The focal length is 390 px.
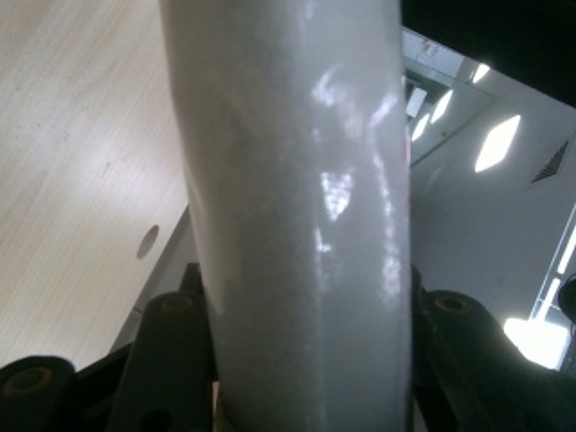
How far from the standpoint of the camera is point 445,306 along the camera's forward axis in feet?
0.257

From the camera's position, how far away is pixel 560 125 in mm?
2840

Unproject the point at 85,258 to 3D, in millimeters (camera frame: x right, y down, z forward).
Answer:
(-192, 40, 355)

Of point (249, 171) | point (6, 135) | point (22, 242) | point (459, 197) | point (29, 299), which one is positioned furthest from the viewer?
point (459, 197)

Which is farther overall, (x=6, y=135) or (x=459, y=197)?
(x=459, y=197)

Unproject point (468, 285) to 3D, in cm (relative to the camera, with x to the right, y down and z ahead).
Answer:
(126.2, 48.8, 285.8)

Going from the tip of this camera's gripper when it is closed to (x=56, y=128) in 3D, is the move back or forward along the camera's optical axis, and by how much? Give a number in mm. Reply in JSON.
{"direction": "forward", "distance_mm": 121}

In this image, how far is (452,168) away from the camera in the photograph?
328.9 centimetres

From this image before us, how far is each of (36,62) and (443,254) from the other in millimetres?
3192

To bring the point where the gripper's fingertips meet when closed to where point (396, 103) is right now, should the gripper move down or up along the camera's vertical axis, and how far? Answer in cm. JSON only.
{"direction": "up", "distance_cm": 2.4}

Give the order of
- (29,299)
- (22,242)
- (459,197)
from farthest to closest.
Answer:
(459,197), (29,299), (22,242)

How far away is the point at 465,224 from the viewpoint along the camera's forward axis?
3.051m

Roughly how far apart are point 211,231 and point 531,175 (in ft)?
10.760

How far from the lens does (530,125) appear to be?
2964mm

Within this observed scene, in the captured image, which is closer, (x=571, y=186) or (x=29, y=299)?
(x=29, y=299)

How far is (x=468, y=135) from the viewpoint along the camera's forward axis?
3239 mm

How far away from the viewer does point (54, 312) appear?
0.344m

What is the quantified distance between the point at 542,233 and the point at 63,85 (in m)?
3.032

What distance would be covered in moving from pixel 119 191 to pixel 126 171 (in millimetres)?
21

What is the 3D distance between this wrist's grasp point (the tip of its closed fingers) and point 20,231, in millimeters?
222

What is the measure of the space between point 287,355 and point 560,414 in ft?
0.124

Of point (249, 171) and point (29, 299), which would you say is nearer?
point (249, 171)

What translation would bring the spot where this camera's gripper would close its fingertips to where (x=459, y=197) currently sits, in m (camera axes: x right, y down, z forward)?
(1.329, -0.154, 3.050)

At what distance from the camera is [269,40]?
2.07 inches

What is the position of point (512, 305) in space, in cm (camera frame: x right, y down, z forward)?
(142.9, 57.2, 262.7)

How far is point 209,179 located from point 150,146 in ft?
1.141

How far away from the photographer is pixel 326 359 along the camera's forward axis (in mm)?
63
